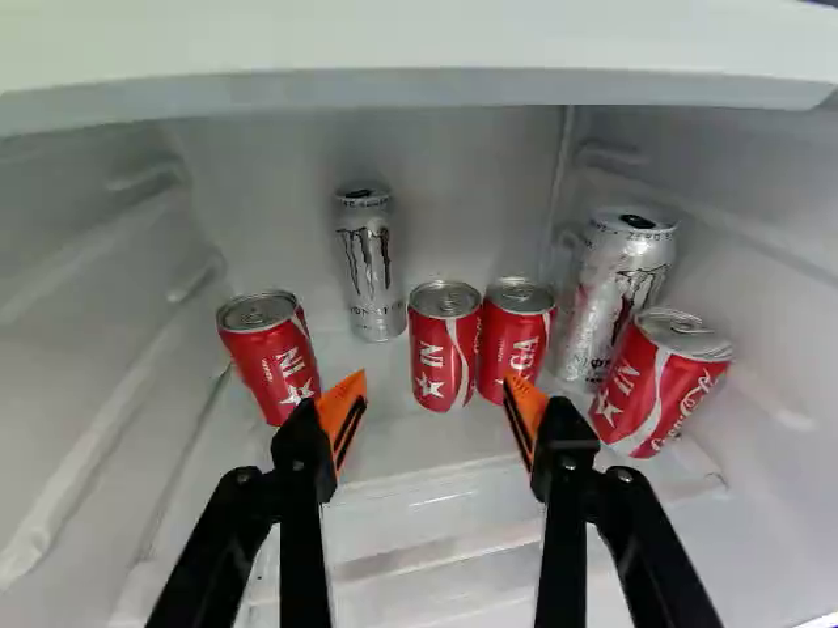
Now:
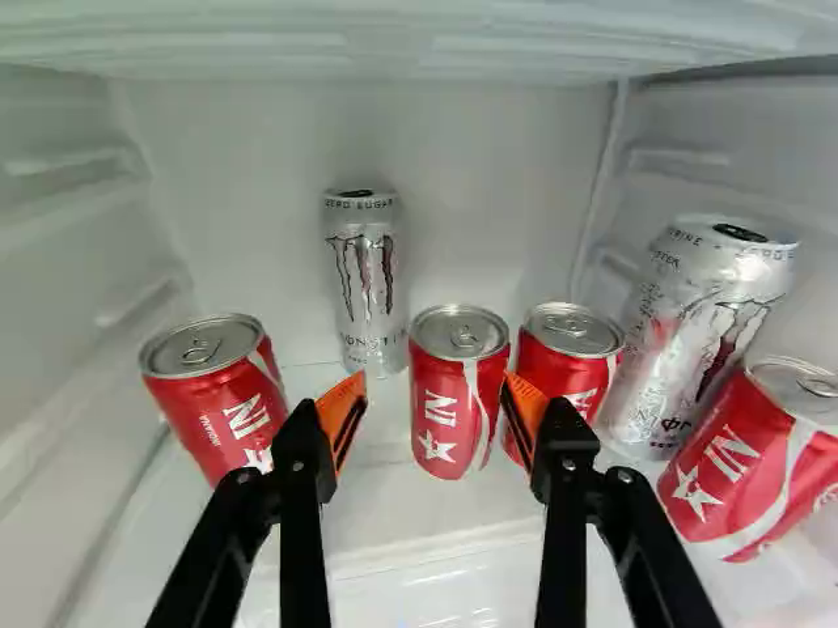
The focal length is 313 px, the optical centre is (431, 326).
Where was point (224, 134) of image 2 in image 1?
[251, 147]
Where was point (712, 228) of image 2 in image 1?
[619, 217]
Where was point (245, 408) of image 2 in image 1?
[289, 355]
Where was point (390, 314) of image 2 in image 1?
[389, 289]
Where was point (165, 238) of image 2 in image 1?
[206, 232]
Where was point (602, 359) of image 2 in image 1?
[540, 315]
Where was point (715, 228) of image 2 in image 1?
[621, 217]
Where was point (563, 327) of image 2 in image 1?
[514, 295]
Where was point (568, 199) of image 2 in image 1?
[534, 190]
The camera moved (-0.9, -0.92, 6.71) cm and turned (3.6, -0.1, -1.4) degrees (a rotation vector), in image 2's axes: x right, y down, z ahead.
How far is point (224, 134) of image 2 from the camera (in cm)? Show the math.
In image 1: (251, 147)
Lens distortion: small
With the camera's turn undone = (251, 147) rotated by (-3.6, 0.1, 1.4) degrees = (262, 168)
Shift in x = 262 − 224 = 38 px
Pixels from centre = 262 − 431 = -169 px
Depth = (focal length × move right − pixels from centre × move ahead) / shift = (313 × (-0.9) − (-169) × 6.71) / 38 = (-281.7 − (-1133.99)) / 38 = 852.29 / 38 = 22.4 cm
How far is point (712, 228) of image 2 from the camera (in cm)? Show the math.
In image 1: (619, 217)
Lens distortion: small
With the camera's turn undone = (619, 217) rotated by (-3.6, 0.1, 1.4) degrees = (618, 243)
Shift in x = 618 − 712 = -94 px
Pixels from centre = 618 − 431 = 187 px
Depth = (focal length × move right − pixels from centre × move ahead) / shift = (313 × (-0.9) − 187 × 6.71) / (-94) = (-281.7 − 1254.77) / (-94) = -1536.47 / (-94) = 16.3 cm
